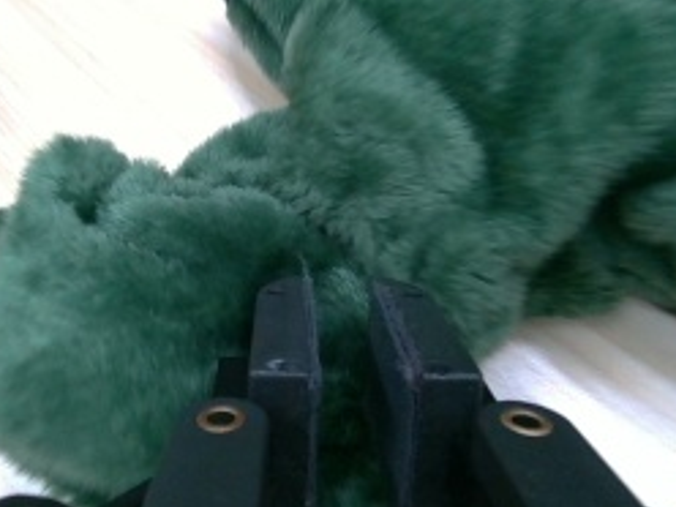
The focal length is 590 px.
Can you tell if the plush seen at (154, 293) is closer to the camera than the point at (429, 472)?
no
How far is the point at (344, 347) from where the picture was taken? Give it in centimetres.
approximately 9.4 centimetres
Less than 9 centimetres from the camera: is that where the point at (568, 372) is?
no
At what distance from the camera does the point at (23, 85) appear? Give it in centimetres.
approximately 18.2 centimetres
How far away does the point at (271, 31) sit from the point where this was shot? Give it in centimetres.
approximately 15.7 centimetres
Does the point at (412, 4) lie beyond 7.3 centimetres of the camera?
yes
